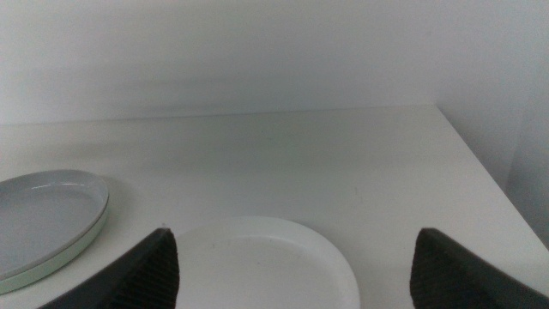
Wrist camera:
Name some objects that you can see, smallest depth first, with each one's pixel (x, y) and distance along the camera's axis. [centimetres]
white round plate: [250, 263]; 34.7 cm
white round plate: [47, 219]; 42.7 cm

